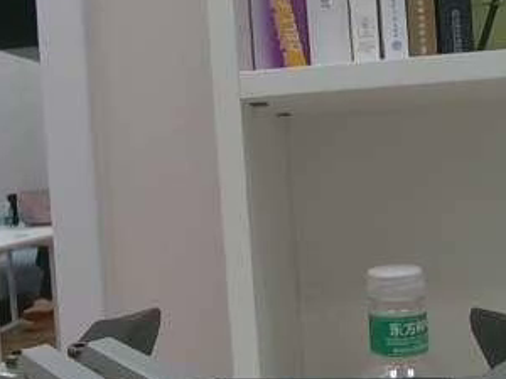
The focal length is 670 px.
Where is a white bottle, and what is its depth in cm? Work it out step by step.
Position in the image: (398, 285)
Edge pixels: (368, 321), (427, 321)
Size in the image = 427 - 368 = 59 px
Physical size ≈ 4.0 cm
Distance from the camera = focal length * physical size / size in the image = 670 * 4.0 / 59 = 45.4 cm
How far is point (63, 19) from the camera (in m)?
0.705
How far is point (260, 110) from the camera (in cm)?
51.7
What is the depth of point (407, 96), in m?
0.506
